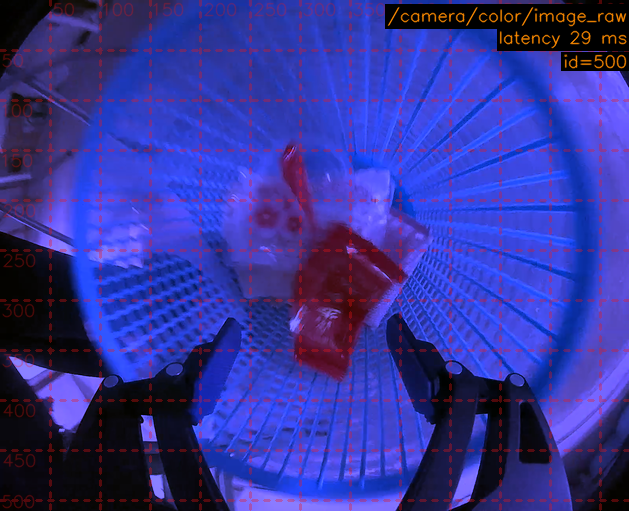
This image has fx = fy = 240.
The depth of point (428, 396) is 72 millimeters.
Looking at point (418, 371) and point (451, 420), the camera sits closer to point (451, 420).
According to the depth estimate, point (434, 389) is 72 millimeters from the camera.
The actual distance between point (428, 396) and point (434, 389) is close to 3 millimeters.
